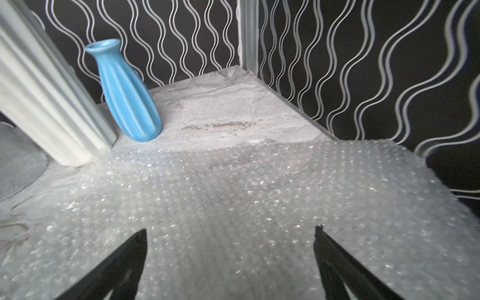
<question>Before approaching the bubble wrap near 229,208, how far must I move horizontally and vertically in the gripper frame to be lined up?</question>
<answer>Left 1 cm, down 5 cm.</answer>
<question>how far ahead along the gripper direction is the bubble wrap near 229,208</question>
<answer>Approximately 7 cm.</answer>
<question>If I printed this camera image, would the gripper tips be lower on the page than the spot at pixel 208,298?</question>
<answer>No.</answer>
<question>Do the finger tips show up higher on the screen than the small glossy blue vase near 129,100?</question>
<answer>No.</answer>
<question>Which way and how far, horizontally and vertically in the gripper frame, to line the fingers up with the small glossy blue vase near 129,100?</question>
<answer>Left 14 cm, up 4 cm.</answer>
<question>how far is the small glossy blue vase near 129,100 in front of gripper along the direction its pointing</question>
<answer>Approximately 16 cm.</answer>
